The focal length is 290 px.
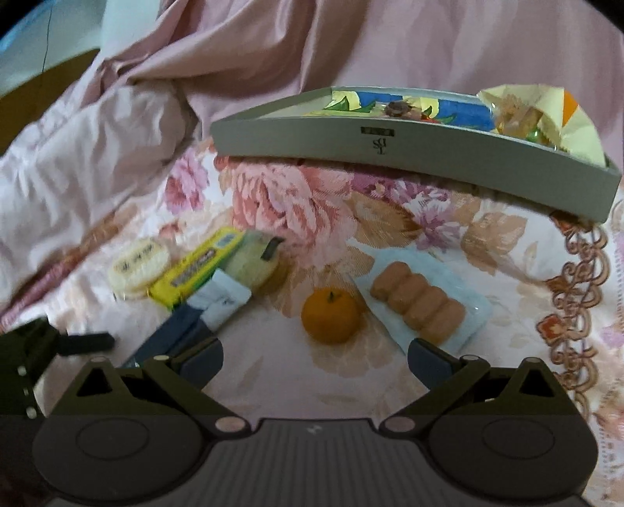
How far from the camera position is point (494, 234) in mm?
162

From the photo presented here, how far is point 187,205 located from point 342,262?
0.722 feet

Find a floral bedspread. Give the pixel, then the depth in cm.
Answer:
[312, 207], 24.4 cm

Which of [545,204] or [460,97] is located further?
[460,97]

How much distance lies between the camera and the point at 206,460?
1.61 inches

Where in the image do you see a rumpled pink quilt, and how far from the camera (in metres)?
(117,137), 0.309 metres

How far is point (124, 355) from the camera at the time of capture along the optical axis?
190 millimetres

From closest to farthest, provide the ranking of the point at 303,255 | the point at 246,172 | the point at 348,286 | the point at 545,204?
the point at 545,204, the point at 348,286, the point at 303,255, the point at 246,172

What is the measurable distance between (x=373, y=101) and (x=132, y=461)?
0.454 meters

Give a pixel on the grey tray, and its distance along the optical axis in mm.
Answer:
(390,156), 177 mm

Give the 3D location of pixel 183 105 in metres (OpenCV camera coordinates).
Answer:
(-0.224, -0.278, 0.391)

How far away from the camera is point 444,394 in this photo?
0.213 feet

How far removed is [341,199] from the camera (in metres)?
0.225

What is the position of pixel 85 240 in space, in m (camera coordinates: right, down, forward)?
(-0.320, -0.041, 0.303)

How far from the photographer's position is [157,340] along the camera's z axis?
181mm

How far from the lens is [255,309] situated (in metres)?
0.209

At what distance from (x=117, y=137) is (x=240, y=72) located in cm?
21.7

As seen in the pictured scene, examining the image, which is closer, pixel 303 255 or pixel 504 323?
pixel 504 323

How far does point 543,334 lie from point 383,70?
1.542ft

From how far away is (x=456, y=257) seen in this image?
19.1 centimetres
